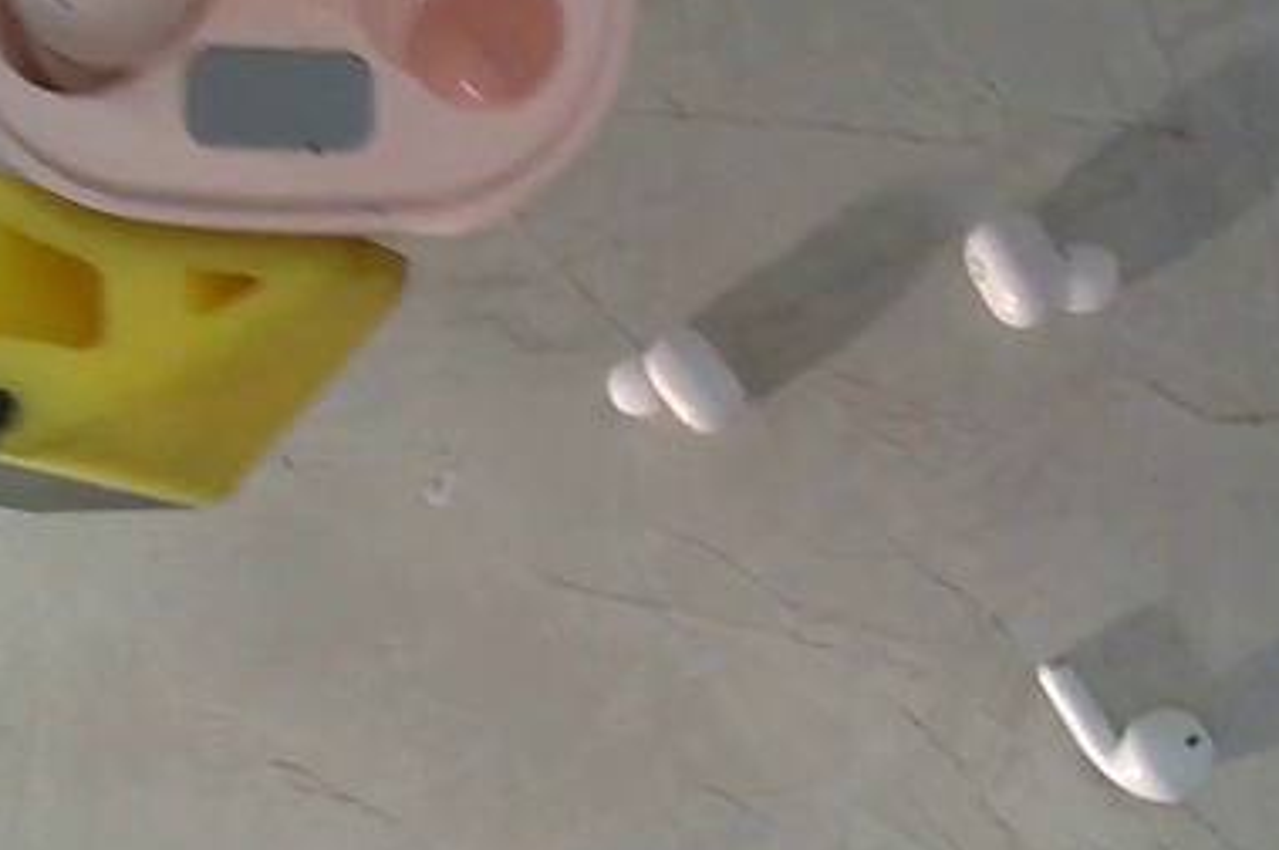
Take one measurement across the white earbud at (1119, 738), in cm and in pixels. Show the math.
Real size ≈ 2.6 cm
Edges: (1062, 715), (1209, 774)
Size in pixels = √((1209 − 1062)² + (774 − 715)²) = 158 px
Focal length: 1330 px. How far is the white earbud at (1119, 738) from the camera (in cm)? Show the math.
Distance = focal length × real size / size in pixels = 1330 × 2.6 / 158 = 21.9 cm
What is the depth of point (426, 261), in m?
0.288
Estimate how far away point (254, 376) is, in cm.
12.8
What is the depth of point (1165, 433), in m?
0.238
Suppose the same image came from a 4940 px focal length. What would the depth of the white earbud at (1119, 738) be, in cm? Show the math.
Distance = focal length × real size / size in pixels = 4940 × 2.6 / 158 = 81.3 cm
